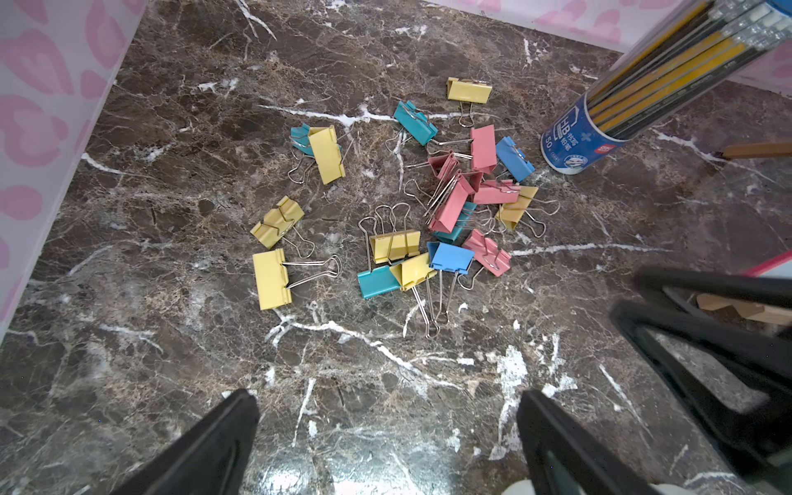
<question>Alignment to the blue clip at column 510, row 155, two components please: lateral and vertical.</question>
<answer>It needs 0.147 metres to the right and 0.030 metres up.</answer>
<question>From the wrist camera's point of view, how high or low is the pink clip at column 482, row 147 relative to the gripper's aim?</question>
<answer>Jog 0.039 metres up.</answer>
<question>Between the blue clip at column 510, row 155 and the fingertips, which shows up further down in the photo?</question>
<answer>The fingertips are further down in the photo.</answer>
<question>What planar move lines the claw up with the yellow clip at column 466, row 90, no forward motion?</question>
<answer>That's 0.098 metres to the right and 0.095 metres up.</answer>
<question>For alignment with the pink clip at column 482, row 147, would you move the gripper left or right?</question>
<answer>Right, as far as I can tell.</answer>
